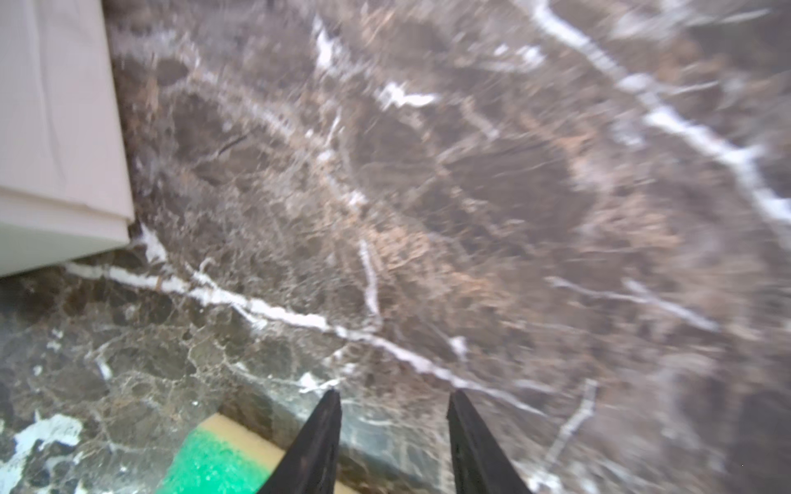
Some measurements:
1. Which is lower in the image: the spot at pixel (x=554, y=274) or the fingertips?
The fingertips
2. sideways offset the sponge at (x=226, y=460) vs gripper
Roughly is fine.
Left: 0.06 metres
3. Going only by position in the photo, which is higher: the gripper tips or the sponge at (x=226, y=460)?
The gripper tips
